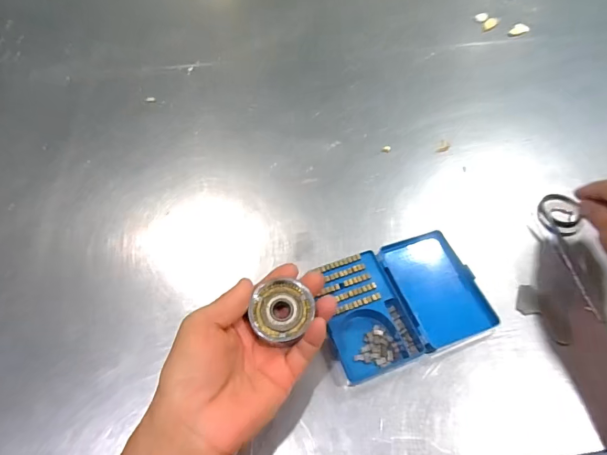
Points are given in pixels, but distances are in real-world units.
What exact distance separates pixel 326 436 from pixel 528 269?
24.4 centimetres

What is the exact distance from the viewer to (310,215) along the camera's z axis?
0.43m

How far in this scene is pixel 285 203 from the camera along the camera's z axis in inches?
17.46

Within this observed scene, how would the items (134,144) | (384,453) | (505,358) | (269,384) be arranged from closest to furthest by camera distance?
(269,384) < (384,453) < (505,358) < (134,144)

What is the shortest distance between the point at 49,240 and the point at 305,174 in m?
0.28

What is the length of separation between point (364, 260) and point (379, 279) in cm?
2.2

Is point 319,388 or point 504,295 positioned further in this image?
point 504,295

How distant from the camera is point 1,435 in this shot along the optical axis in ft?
1.07

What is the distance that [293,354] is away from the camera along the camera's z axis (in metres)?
0.29

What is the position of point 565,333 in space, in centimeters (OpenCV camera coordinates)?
(23.2, 9.4, 36.3)

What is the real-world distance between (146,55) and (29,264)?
32.5 centimetres

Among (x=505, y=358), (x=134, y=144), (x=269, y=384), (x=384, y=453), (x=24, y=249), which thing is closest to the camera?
(x=269, y=384)

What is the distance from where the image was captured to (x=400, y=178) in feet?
1.50

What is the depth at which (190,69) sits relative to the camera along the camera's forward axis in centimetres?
55.7

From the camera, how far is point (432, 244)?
1.314 feet

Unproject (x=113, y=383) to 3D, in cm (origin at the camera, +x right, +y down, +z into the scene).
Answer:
(-16.2, 13.3, 34.8)

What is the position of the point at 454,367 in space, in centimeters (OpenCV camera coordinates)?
(12.7, 11.8, 34.6)

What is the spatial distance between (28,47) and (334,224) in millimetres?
530

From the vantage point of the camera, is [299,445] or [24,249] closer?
[299,445]

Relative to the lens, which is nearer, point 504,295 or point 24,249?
point 504,295

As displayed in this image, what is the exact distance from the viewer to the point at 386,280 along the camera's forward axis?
0.37 meters

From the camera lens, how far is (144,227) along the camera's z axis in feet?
1.38

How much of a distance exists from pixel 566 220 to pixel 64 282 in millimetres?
513
